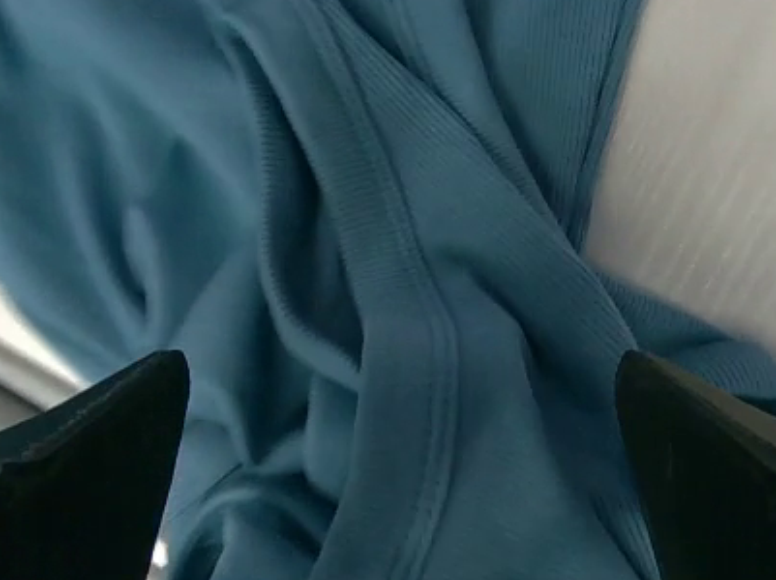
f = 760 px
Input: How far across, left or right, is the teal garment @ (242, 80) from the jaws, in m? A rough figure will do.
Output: 0.04 m left
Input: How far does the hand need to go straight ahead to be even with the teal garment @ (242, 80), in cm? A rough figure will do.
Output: 7 cm
